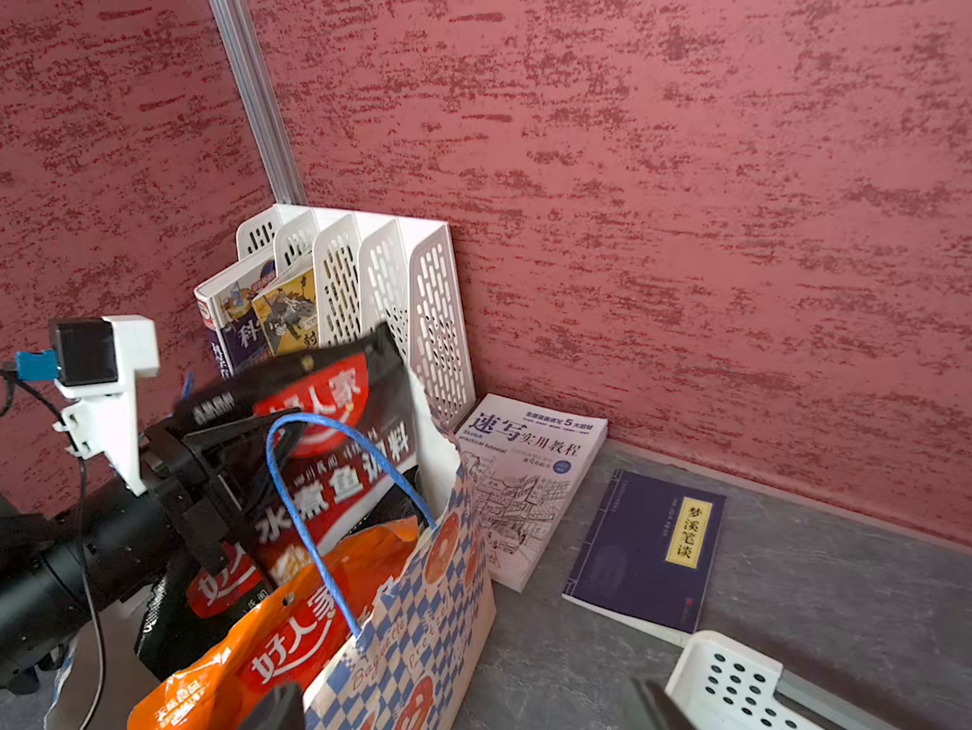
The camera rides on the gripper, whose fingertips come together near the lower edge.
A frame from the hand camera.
how far from the orange packet at column 262, row 653 are the gripper tips right now Answer: 23.9 cm
How far off are the gripper fingertips from the bag at column 402, row 689? Answer: 28.4 cm
In the direction the fingers point, how far is the black-red packet at column 350, row 482 ahead of the jaws? Answer: 26.7 cm
Do we move right or left to line up with the black-red packet at column 350, row 482? Answer: left
